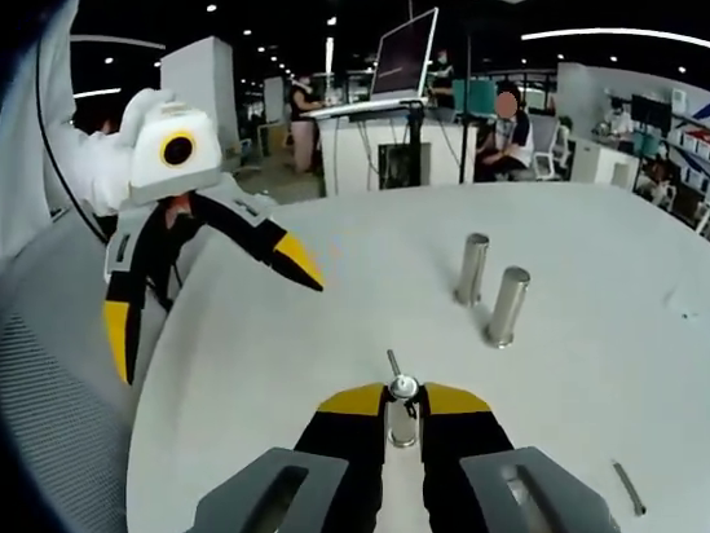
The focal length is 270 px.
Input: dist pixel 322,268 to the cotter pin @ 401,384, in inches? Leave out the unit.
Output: 8.1
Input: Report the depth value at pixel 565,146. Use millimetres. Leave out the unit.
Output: 2330
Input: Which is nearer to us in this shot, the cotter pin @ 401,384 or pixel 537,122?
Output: cotter pin @ 401,384
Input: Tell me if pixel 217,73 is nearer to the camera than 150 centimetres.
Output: no
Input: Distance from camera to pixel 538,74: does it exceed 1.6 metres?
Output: yes
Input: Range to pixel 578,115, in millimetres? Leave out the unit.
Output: 3263
